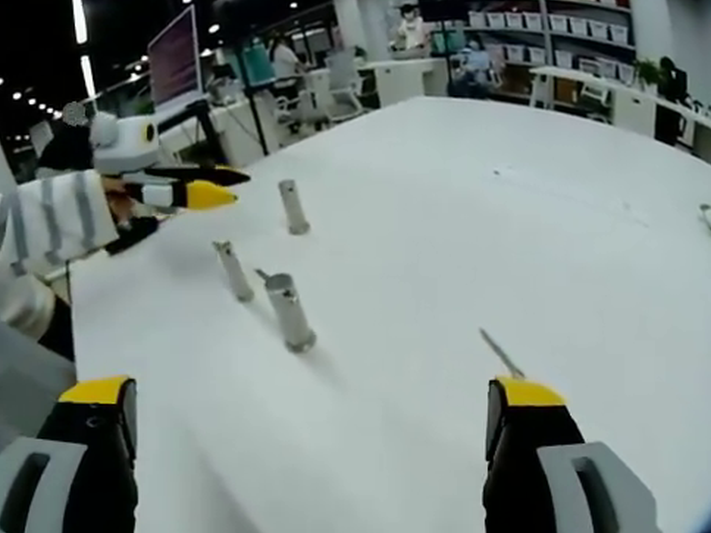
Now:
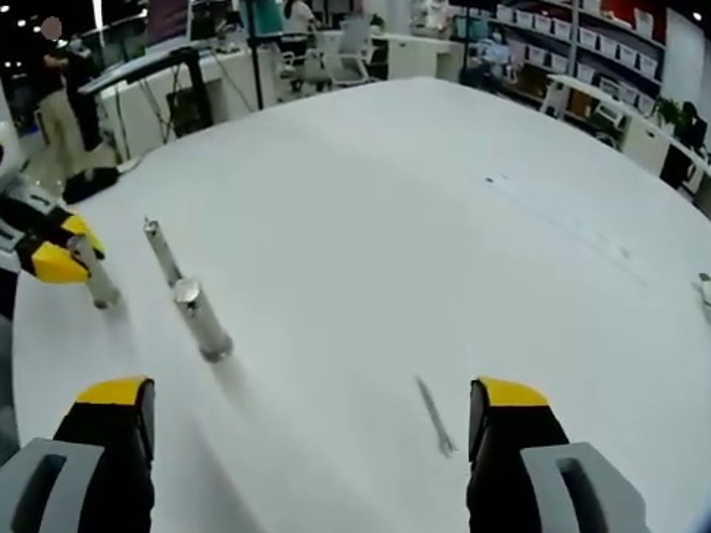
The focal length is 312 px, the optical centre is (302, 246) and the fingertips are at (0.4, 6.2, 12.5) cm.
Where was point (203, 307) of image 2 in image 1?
[296, 298]
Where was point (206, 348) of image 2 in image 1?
[292, 341]
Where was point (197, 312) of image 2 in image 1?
[293, 300]
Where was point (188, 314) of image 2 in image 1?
[285, 303]
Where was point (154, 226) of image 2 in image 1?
[227, 245]
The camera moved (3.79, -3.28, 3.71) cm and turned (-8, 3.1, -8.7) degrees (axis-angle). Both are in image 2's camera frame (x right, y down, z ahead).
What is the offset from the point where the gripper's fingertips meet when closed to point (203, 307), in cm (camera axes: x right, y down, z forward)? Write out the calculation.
In image 1: (296, 298)
Lens distortion: small
Without the rotation = (296, 298) rotated by (8, -3.1, 8.7) degrees = (275, 251)
Shift in x = 275 − 203 = 72 px
Pixels from centre = 275 − 302 = -27 px
Depth = (focal length × move right − pixels from centre × move ahead) / shift = (312 × 3.79 − (-27) × 3.71) / 72 = (1182.48 − (-100.17)) / 72 = 1282.65 / 72 = 17.8 cm
Right of the camera ≈ -5.9 cm
Down from the camera ≈ 3.7 cm
Offset = (right, down, depth) − fingertips = (-5.9, 3.7, 17.8) − (0.4, 6.2, 12.5) = (-6.3, -2.5, 5.3) cm
Is that point where the fingertips would close? no
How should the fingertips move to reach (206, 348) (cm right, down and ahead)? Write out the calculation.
In image 1: (292, 341)
Lens distortion: too large to triangulate
Depth by eye ≈ 19.6 cm
Right of the camera ≈ -6.5 cm
Down from the camera ≈ 6.9 cm
Offset = (right, down, depth) − fingertips = (-6.5, 6.9, 19.6) − (0.4, 6.2, 12.5) = (-6.9, 0.7, 7.1) cm
Is that point where the fingertips would close? no
